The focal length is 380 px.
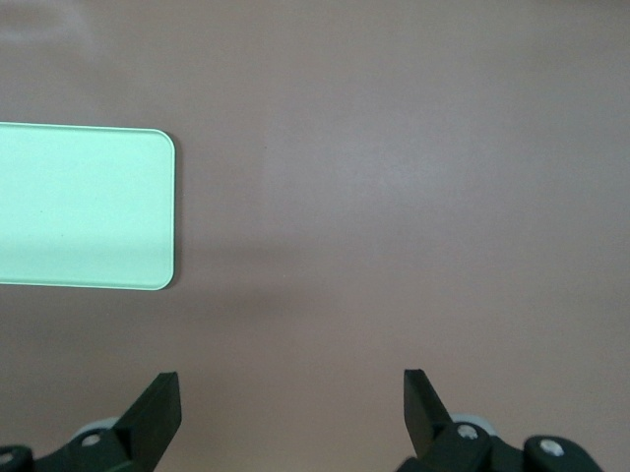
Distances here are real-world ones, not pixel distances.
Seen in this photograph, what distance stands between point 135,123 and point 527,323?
0.74 meters

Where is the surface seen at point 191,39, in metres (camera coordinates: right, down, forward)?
(-0.202, -0.318, 0.608)

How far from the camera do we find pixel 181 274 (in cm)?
64.4

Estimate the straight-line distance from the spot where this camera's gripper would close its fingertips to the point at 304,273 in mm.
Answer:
481

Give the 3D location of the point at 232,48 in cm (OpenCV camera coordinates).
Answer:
(-13.6, -30.4, 60.9)

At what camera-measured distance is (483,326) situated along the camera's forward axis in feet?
2.15

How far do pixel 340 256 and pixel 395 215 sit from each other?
11.4 cm

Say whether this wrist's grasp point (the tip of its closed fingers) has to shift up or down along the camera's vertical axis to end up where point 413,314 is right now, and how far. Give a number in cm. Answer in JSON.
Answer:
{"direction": "down", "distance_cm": 7.1}

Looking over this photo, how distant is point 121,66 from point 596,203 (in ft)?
2.68

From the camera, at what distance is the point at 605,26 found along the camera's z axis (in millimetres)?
607

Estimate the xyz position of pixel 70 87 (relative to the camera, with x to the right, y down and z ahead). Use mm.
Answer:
(-402, -245, 614)

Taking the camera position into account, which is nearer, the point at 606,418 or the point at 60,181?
the point at 60,181

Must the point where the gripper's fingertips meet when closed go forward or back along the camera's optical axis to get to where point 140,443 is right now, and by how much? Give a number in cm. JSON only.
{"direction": "back", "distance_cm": 4.8}

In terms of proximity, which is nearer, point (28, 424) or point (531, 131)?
point (531, 131)

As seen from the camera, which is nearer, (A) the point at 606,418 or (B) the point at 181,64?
(B) the point at 181,64

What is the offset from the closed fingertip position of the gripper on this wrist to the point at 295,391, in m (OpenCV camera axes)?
(-0.027, 0.210, 0.500)

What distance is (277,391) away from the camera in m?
0.66

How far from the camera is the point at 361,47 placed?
60.9 centimetres

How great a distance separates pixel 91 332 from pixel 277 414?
1.157 ft

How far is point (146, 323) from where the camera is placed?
2.138 feet

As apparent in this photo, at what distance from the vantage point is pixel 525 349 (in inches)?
25.91

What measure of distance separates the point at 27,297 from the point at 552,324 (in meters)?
0.91

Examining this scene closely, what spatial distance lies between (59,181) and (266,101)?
367 mm

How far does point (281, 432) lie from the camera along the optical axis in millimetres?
671

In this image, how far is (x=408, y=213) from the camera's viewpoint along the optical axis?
0.64m
